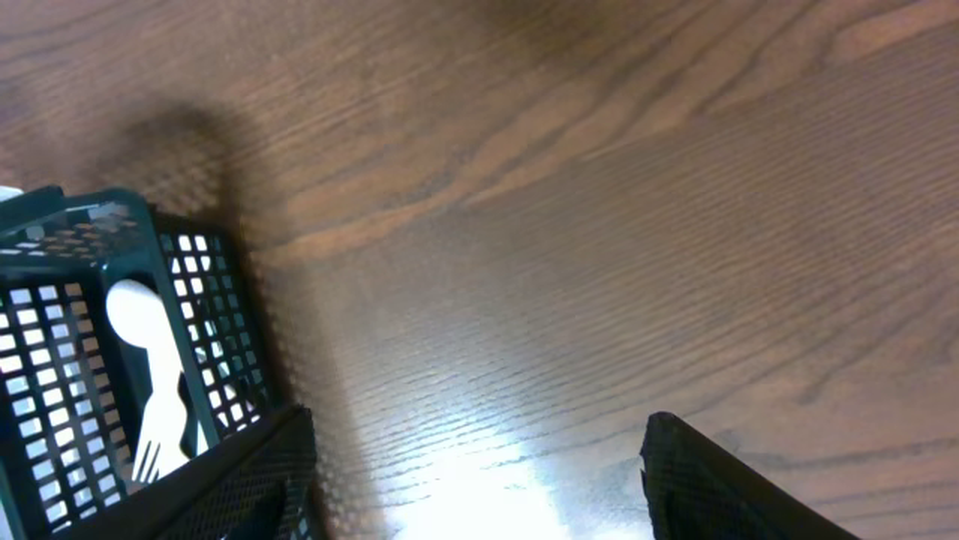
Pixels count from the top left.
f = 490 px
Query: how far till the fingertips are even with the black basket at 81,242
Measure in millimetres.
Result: About 188 mm along the axis.
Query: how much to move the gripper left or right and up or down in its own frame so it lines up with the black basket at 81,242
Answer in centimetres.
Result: The gripper should go 23.0 cm left and 3.2 cm down.
